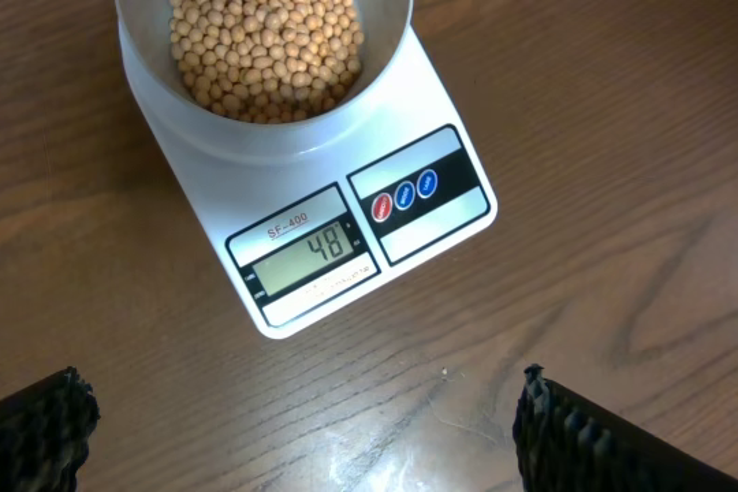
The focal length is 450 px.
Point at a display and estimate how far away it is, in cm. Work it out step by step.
Position in the image: (321, 248)
Edges: (259, 281), (346, 235)
Size in pixels = sqrt((346 - 259)**2 + (281 - 235)**2) = 98 px
Real size ~ 5.2 cm
Depth = focal length * real size / size in pixels = 450 * 5.2 / 98 = 23.9 cm
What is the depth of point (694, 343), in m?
0.273
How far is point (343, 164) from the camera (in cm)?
23.7
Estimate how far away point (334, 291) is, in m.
0.240
